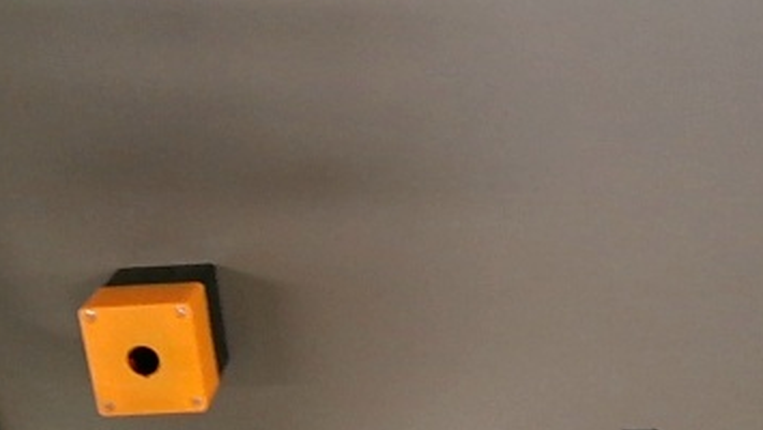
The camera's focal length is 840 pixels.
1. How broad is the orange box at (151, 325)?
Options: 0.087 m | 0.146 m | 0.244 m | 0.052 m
0.087 m
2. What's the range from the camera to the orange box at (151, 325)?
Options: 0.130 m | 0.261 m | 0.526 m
0.526 m
